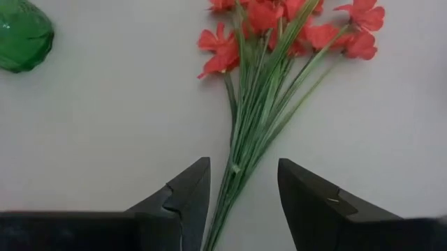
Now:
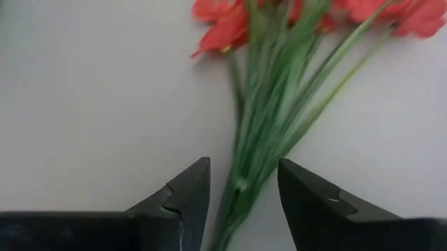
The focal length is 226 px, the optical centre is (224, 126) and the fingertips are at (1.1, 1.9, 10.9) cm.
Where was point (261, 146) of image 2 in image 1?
[249, 141]
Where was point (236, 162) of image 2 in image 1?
[232, 153]
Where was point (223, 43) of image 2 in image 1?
[221, 67]
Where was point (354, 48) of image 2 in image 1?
[318, 67]
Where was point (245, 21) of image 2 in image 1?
[236, 50]
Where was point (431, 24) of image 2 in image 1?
[368, 51]
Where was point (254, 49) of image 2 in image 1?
[243, 69]
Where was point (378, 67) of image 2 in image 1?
[334, 82]
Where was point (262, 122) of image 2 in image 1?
[250, 124]
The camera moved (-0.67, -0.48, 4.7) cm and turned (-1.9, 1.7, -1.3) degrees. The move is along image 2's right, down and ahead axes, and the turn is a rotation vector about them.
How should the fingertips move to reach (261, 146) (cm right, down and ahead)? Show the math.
Match in image 1: (249, 141)
Lens distortion: small
Corrected for the turn = (249, 141) rotated by (1.9, -1.7, 1.3) degrees = (242, 134)
Shift in x = 242 - 261 = -19 px
Pixels from centre = 242 - 224 = 18 px
Depth = (focal length × move right - pixels from centre × move ahead) / shift = (226 × (-0.67) - 18 × 4.7) / (-19) = (-151.42 - 84.6) / (-19) = -236.02 / (-19) = 12.4 cm
Right of the camera = (x - centre x) × depth / focal length = (261 - 224) × 12.4 / 226 = 2.0 cm
Down from the camera = (y - centre y) × depth / focal length = (146 - 126) × 12.4 / 226 = 1.1 cm
Offset = (right, down, depth) - fingertips = (2.0, 1.1, 12.4) - (1.1, 1.9, 10.9) = (0.9, -0.8, 1.5) cm
Is that point where the fingertips would close? no
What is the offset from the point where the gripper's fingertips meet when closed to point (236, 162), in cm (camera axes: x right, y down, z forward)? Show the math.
Match in image 1: (232, 153)
Lens distortion: small
Corrected for the turn = (232, 153) rotated by (1.9, -1.7, 1.3) degrees = (225, 146)
Shift in y = 146 - 162 = -16 px
Pixels from centre = 146 - 126 = 20 px
Depth = (focal length × move down - pixels from centre × move ahead) / shift = (226 × (-0.48) - 20 × 4.7) / (-16) = (-108.48 - 94) / (-16) = -202.48 / (-16) = 12.7 cm
Right of the camera = (x - centre x) × depth / focal length = (236 - 224) × 12.7 / 226 = 0.7 cm
Down from the camera = (y - centre y) × depth / focal length = (162 - 126) × 12.7 / 226 = 2.0 cm
Offset = (right, down, depth) - fingertips = (0.7, 2.0, 12.7) - (1.1, 1.9, 10.9) = (-0.4, 0.1, 1.8) cm
Is that point where the fingertips would close? no
